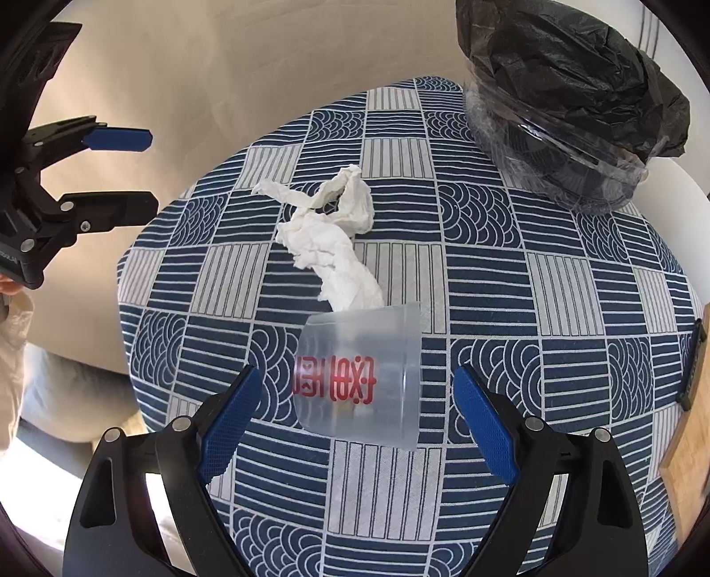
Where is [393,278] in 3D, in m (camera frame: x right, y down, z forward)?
(0.029, -0.012, 0.203)

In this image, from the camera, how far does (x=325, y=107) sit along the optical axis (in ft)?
1.035

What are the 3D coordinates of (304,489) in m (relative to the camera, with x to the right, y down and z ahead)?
(-0.034, 0.132, 0.149)

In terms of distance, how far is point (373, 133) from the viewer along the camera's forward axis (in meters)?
0.283

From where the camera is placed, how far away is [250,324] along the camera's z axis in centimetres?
20.5

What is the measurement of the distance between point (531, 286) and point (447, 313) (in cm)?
7.6

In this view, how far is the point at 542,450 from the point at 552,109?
20.1cm

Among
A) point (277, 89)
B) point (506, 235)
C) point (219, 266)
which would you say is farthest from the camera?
point (277, 89)

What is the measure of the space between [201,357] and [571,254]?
33.7cm

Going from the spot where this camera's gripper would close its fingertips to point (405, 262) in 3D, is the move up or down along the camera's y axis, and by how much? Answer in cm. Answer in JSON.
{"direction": "up", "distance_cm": 6.2}

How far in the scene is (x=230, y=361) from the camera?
19.5 cm

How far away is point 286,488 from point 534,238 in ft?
0.919

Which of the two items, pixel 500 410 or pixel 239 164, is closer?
pixel 500 410

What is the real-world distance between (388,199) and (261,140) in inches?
7.98

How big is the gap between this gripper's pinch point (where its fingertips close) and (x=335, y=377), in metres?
0.022

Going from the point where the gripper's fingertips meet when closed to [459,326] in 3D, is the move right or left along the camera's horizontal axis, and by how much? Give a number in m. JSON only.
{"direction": "right", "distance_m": 0.072}

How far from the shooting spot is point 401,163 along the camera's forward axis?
252 millimetres

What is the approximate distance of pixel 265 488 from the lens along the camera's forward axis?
0.152 m

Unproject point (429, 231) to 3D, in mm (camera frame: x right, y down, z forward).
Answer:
(62, -52, 215)

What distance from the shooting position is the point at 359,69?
0.469 meters

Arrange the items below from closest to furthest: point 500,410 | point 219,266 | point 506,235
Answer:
1. point 500,410
2. point 506,235
3. point 219,266

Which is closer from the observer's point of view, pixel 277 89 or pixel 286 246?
pixel 286 246

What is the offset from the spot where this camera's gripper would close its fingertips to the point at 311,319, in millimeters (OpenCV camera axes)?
(-22, -25, 1)

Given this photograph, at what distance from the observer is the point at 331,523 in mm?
136

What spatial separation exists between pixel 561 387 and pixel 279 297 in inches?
9.03

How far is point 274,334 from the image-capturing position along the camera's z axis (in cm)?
19.9
